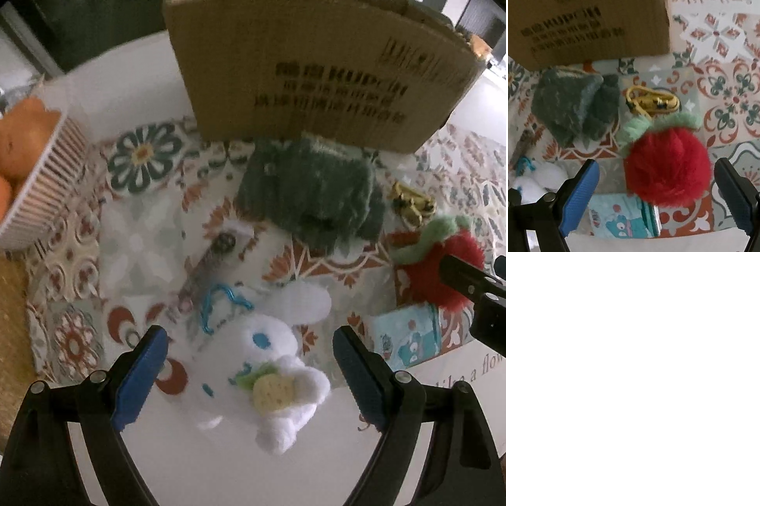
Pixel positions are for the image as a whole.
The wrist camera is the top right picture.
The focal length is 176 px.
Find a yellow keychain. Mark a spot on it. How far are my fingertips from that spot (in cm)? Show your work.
Where the fingertips would meet: pixel (657, 162), depth ≈ 12.9 cm
Yellow keychain: pixel (653, 103), depth ≈ 18.2 cm
Forward = object depth - fingertip depth = 18.2 - 12.9 = 5.3 cm
Right of the fingertips ≈ -0.4 cm
Down from the fingertips ≈ -4.8 cm
Distance = √(forward² + right² + down²) = √(5.3² + (-0.4)² + (-4.8)²) = 7.2 cm
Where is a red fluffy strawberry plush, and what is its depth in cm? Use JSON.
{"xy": [668, 170], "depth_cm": 12.7}
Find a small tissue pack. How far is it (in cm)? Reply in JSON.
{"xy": [622, 219], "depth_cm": 15.0}
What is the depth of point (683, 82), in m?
0.21
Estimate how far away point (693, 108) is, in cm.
19.8
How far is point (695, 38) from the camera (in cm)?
22.0
